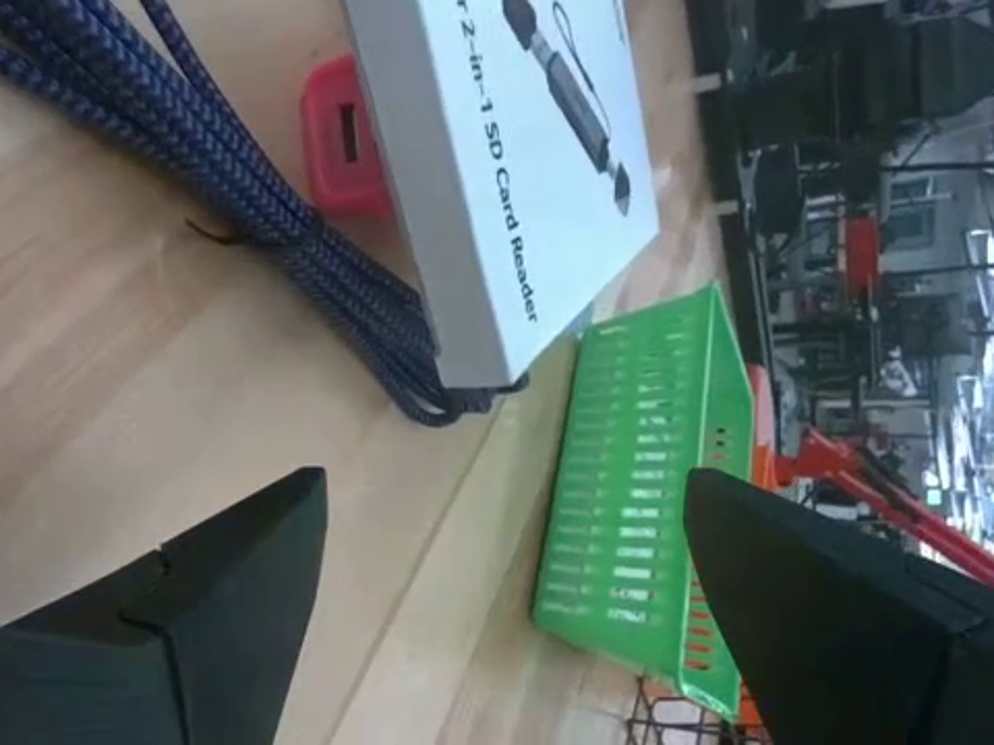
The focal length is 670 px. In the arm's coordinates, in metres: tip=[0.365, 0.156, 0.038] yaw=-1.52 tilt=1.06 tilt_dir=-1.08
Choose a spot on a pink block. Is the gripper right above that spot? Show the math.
Pink block: pixel (332, 135)
Where the gripper would land: (264, 469)
Error right in the picture ≈ 0.011 m
Error up in the picture ≈ 0.072 m
Picture right, in the arm's axes = (cos(yaw), sin(yaw)) = (cos(-1.52), sin(-1.52)) = (0.051, -0.999)
Picture up, in the arm's axes = (-sin(yaw), cos(yaw)) = (0.999, 0.051)
Move = error right × picture right + error up × picture up = 0.011 × (0.051, -0.999) + 0.072 × (0.999, 0.051) = (0.072, -0.007) m
Target = tip + move = (0.365, 0.156) + (0.072, -0.007) = (0.437, 0.149) m
Distance to move = √(0.072² + (-0.007)²) = 0.072 m
Lined up (within 0.02 m)? 0.072 ≥ 0.02, so no
